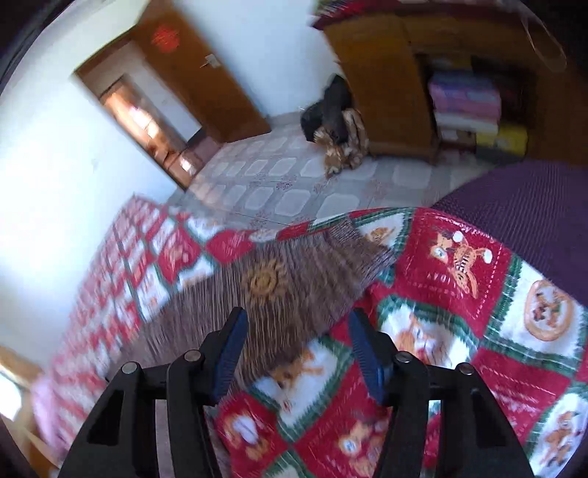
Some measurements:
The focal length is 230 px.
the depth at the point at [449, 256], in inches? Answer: 5.5 in
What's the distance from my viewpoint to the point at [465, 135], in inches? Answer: 27.0 in
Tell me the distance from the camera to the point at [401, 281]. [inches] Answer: 6.0 in
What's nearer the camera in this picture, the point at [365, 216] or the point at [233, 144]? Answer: The point at [365, 216]
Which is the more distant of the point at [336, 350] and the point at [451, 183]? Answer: The point at [451, 183]
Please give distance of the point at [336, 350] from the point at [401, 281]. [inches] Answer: 2.8 in
